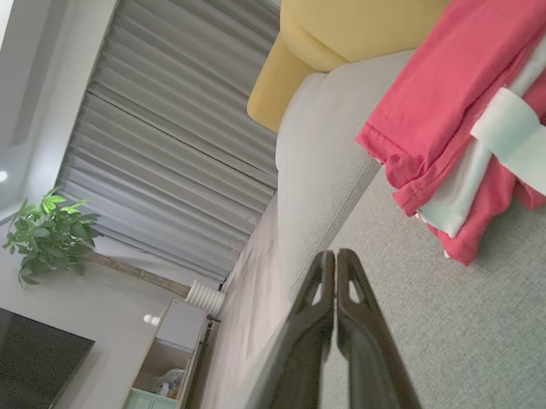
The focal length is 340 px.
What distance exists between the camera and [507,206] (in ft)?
0.52

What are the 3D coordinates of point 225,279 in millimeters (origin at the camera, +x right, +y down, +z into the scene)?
(-573, 929, 4280)

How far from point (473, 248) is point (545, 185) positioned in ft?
0.15

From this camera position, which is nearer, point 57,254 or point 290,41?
point 290,41

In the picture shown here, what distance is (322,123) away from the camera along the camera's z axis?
967 millimetres

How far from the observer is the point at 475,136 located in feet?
0.51

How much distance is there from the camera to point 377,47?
91.4 cm

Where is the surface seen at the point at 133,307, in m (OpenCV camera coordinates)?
(-1.285, 0.968, 3.358)

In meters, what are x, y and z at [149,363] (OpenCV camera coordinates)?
(-0.966, 1.261, 2.772)

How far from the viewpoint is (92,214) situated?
3.38m

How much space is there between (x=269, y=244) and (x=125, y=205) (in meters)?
2.00

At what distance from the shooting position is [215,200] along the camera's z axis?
398.4 cm

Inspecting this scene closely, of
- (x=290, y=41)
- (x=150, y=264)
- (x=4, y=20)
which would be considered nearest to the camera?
(x=290, y=41)

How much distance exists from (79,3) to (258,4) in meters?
1.56

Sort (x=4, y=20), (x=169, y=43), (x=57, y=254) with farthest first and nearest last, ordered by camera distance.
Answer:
(x=169, y=43) → (x=57, y=254) → (x=4, y=20)

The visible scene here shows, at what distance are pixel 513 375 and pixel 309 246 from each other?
507 millimetres

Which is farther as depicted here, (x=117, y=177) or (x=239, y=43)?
(x=117, y=177)

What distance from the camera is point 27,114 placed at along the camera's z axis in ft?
11.52

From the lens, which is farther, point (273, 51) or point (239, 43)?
point (239, 43)

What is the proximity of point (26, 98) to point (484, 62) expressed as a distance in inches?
158.24

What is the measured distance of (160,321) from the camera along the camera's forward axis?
286.6cm

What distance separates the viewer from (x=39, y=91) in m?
3.51

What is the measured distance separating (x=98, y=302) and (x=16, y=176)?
1.57 meters
